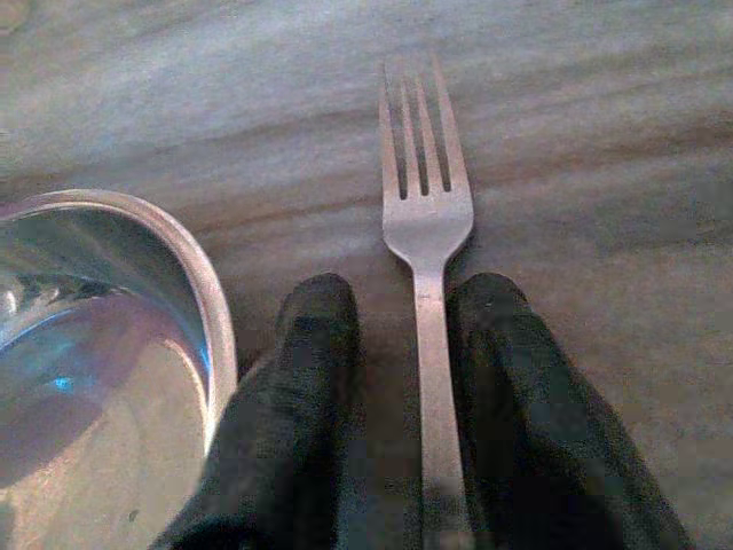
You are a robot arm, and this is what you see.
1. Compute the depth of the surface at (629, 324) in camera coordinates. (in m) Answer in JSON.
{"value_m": 0.087}
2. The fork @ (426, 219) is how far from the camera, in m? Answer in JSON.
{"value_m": 0.110}
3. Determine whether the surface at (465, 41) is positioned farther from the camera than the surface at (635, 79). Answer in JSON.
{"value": true}
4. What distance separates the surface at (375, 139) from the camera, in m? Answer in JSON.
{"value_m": 0.131}
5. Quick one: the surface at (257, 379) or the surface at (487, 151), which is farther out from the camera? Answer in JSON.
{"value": "surface at (487, 151)"}
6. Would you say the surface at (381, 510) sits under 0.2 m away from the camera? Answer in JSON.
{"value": true}
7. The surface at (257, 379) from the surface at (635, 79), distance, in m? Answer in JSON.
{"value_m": 0.118}
